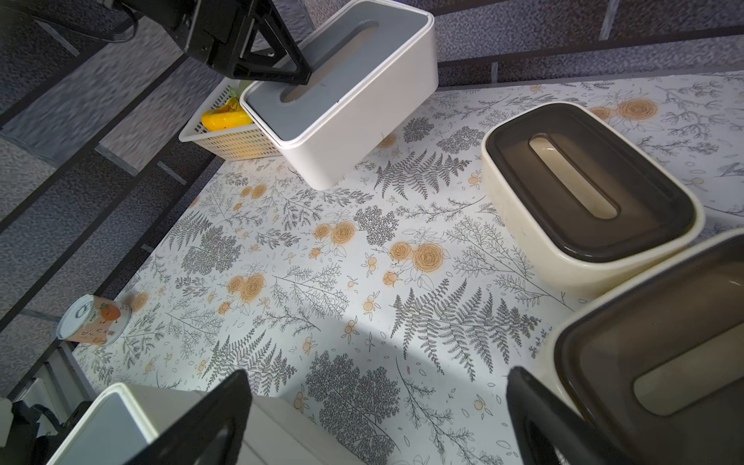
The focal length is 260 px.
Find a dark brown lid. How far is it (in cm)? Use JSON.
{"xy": [621, 210], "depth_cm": 22.5}
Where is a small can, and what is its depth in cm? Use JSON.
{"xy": [94, 322], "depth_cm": 45.1}
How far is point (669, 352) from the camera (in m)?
0.17
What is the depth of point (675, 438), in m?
0.15
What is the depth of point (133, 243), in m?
0.61
